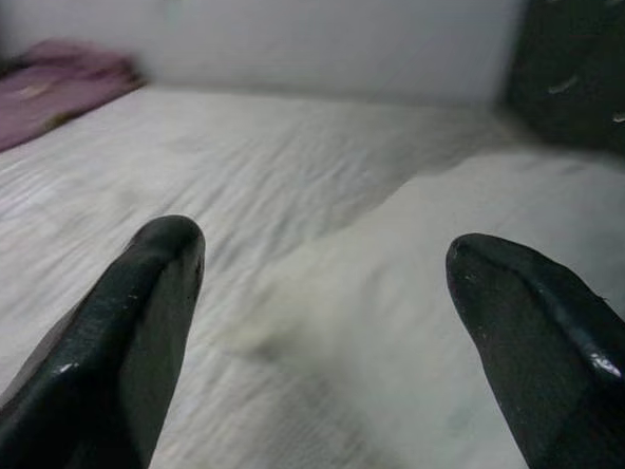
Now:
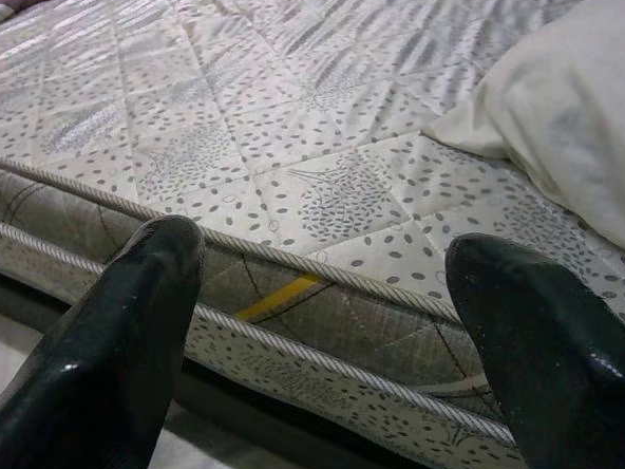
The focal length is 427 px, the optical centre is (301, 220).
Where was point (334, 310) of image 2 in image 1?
out of view
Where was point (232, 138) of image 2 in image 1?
hidden
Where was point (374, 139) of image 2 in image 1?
hidden
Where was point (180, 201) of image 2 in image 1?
out of view
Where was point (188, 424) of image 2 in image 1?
out of view
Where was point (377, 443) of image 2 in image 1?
out of view
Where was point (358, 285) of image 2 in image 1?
out of view
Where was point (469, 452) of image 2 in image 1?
out of view
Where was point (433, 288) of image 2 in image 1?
out of view
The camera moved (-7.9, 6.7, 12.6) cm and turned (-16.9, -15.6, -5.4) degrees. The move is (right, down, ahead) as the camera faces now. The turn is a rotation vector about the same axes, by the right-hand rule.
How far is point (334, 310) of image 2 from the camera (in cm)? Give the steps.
In image 1: out of view, so can't triangulate
Depth by eye ≈ 30.3 cm
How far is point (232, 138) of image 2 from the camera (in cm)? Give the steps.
In image 1: hidden, so can't triangulate
Depth by eye ≈ 42.4 cm
